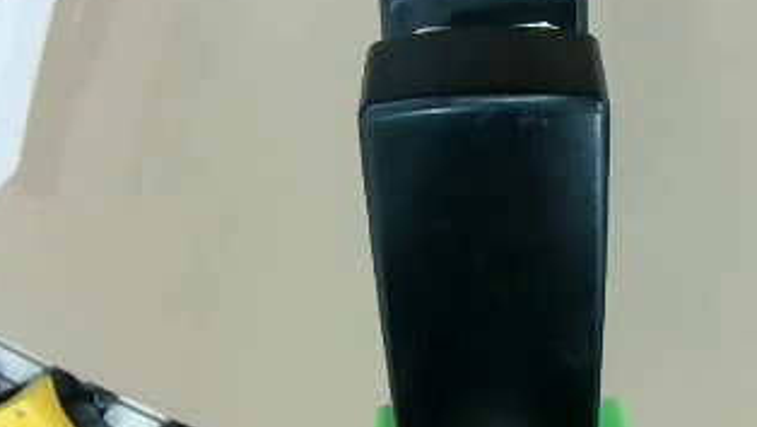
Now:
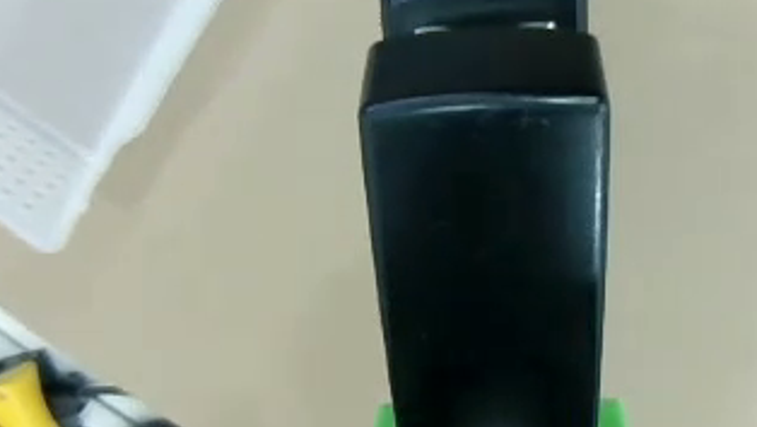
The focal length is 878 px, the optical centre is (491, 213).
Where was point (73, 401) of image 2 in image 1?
[93, 408]
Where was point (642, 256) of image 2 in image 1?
hidden
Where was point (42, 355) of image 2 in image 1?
[58, 370]
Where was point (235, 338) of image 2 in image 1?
[175, 308]
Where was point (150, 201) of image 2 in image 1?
[65, 186]
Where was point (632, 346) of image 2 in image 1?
hidden
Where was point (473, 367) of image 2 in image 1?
on the gripper
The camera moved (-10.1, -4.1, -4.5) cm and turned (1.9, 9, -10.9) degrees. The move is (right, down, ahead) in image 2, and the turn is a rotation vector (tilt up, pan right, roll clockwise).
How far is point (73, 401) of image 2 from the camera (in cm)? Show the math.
In image 1: (93, 408)
Lens distortion: too large to triangulate
Estimated depth ≈ 57.4 cm
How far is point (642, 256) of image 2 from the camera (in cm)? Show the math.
In image 1: hidden, so can't triangulate
Estimated depth ≈ 44.1 cm
